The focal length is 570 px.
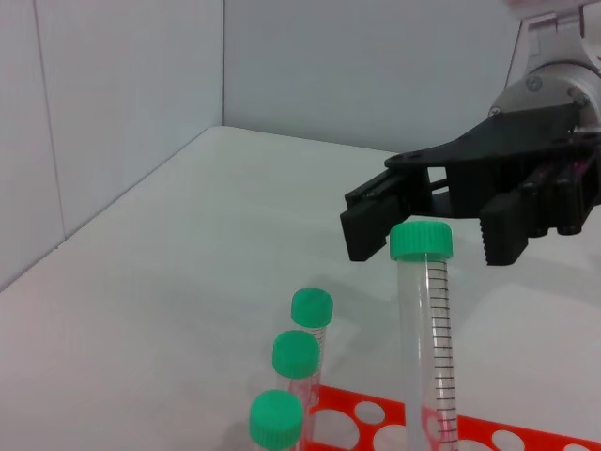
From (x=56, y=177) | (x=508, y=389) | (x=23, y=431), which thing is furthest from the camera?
(x=56, y=177)

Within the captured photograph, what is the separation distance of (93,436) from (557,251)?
47.4 cm

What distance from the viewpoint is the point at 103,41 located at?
20.28 inches

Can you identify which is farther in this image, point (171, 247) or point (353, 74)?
point (353, 74)

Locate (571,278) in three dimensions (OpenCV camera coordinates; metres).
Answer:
(0.264, 0.048, 0.550)

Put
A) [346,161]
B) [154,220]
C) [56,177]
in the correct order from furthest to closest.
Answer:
[346,161], [154,220], [56,177]

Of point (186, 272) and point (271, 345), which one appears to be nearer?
point (271, 345)

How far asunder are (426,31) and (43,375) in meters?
0.581

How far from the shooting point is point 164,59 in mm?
632

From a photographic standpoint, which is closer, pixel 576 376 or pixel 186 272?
pixel 576 376

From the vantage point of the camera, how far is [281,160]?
738 mm

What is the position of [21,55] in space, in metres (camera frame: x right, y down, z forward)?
(-0.199, -0.126, 0.421)

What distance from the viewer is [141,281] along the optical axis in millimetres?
481

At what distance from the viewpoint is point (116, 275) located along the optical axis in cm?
48.6

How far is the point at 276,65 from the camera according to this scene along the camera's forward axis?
780mm

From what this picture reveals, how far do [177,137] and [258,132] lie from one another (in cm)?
14.8

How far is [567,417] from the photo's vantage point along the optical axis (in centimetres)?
39.2

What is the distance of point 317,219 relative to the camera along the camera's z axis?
0.608m

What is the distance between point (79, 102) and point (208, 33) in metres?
0.277

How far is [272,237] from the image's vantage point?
0.565 metres

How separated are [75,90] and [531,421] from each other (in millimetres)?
436

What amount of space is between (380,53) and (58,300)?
0.501 m

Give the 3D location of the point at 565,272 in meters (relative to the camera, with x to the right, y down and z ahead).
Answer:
(0.262, 0.043, 0.557)
